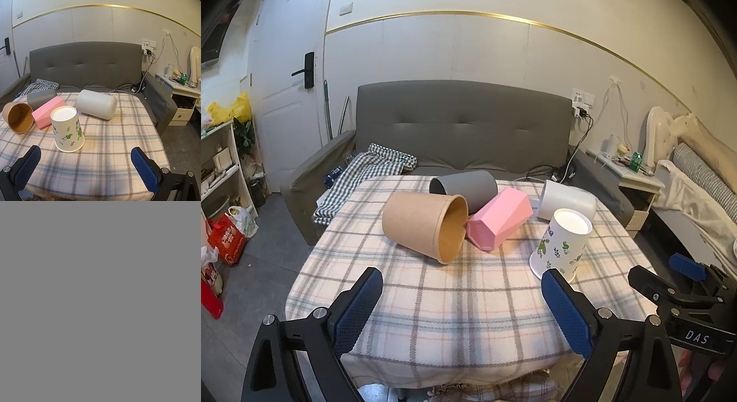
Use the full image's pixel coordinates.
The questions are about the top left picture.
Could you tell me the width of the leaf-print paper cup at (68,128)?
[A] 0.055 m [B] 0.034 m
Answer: A
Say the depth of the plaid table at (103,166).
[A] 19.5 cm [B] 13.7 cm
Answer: A
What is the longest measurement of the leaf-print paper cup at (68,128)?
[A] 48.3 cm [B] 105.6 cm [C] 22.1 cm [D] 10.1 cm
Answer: D
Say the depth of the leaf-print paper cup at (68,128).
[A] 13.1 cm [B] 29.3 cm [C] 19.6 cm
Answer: C
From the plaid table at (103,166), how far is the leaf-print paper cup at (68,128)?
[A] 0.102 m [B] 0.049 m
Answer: A
